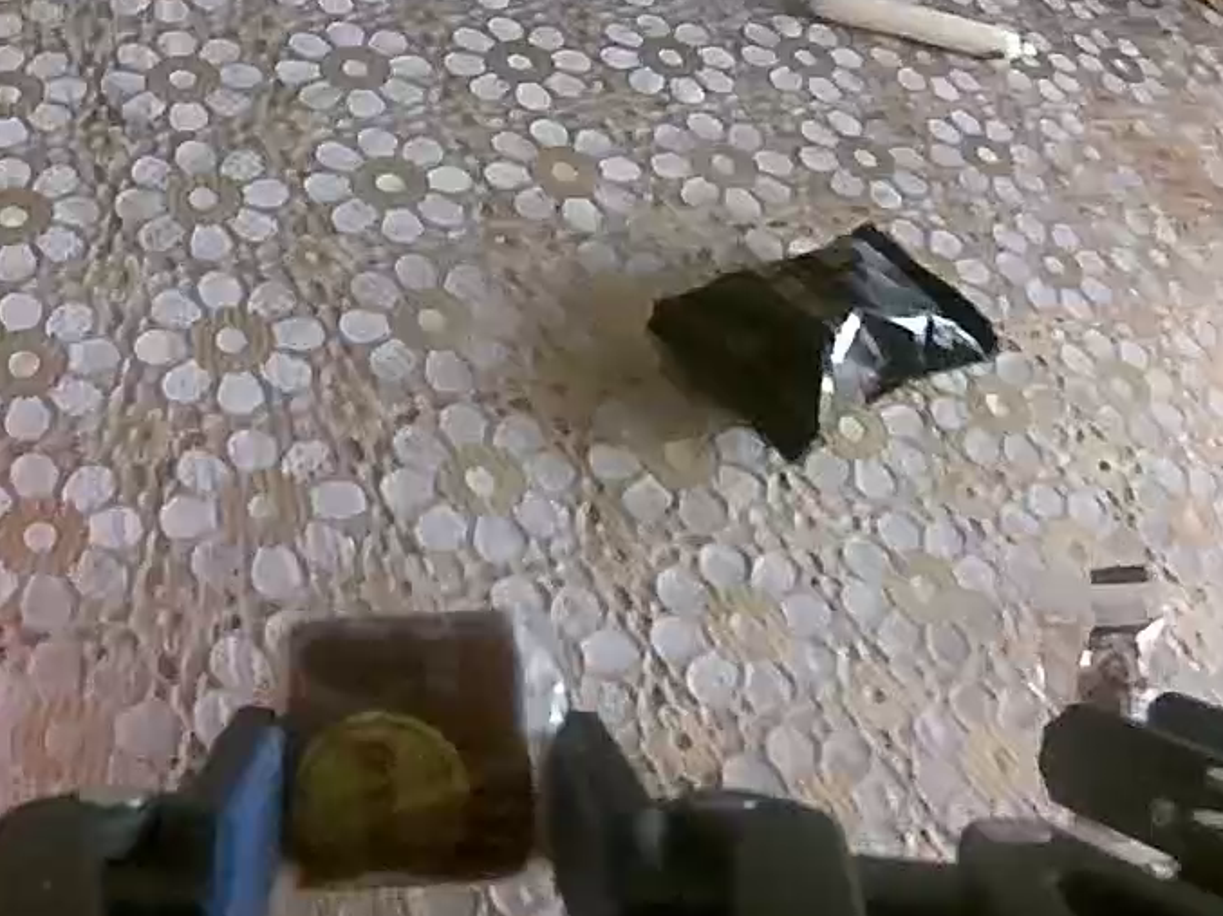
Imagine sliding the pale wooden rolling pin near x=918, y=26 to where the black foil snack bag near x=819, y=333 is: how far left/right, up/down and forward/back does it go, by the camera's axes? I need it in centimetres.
7.6 cm to the left, 11.4 cm down, 11.8 cm back

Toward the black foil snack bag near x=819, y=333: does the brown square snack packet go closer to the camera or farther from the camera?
Farther

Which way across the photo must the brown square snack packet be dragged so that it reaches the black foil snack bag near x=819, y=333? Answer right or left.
Right

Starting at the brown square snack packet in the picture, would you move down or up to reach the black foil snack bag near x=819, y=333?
Up

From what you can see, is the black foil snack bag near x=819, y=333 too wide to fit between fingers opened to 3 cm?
Yes

